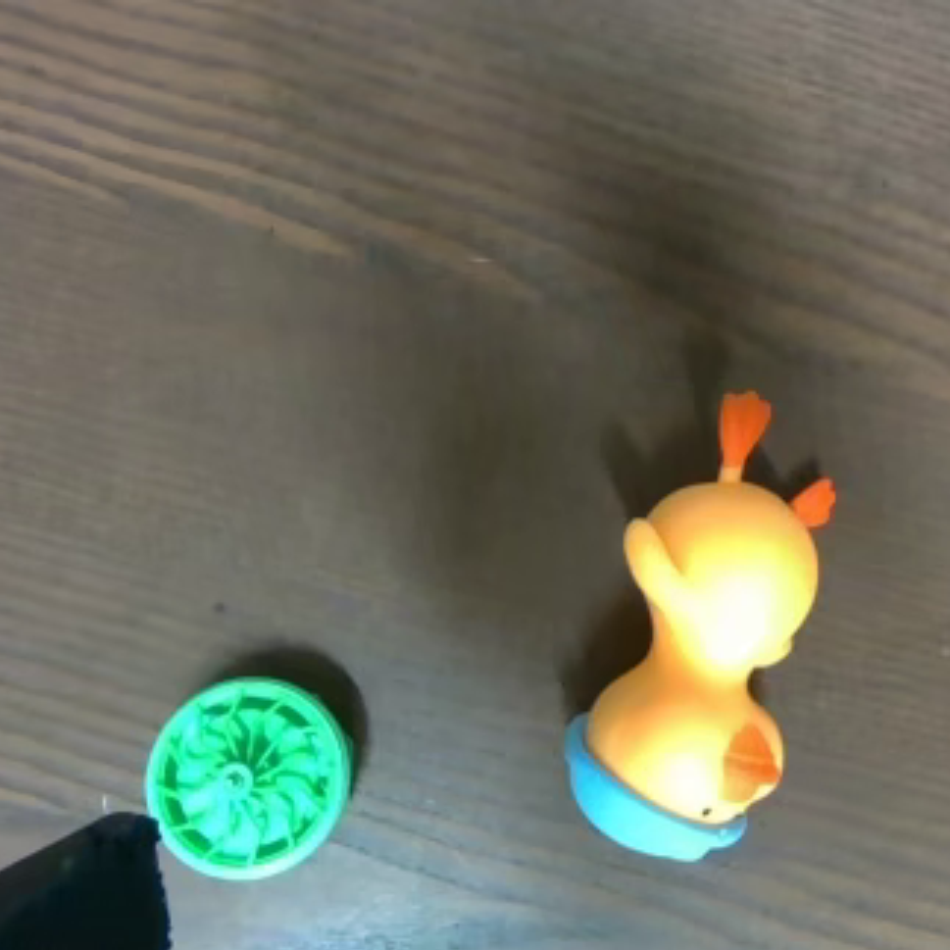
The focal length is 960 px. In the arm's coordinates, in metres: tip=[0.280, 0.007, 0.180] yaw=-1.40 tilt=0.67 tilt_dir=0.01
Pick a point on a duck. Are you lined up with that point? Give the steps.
Duck: at (675, 745)
Going straight down, the gripper lands at: (524, 774)
Error right in the image ≈ 0.035 m
Error up in the image ≈ 0.010 m
Image right, in the arm's axes = (cos(yaw), sin(yaw)) = (cos(-1.40), sin(-1.40)) = (0.170, -0.985)
Image up, in the arm's axes = (-sin(yaw), cos(yaw)) = (0.985, 0.170)
Move = error right * image right + error up * image up = 0.035 * (0.170, -0.985) + 0.010 * (0.985, 0.170) = (0.016, -0.033) m
Goal = tip + move = (0.280, 0.007) + (0.016, -0.033) = (0.296, -0.026) m
Distance to move = sqrt(0.016^2 + (-0.033)^2) = 0.037 m
Lined up (within 0.02 m)? 0.037 >= 0.02, so no
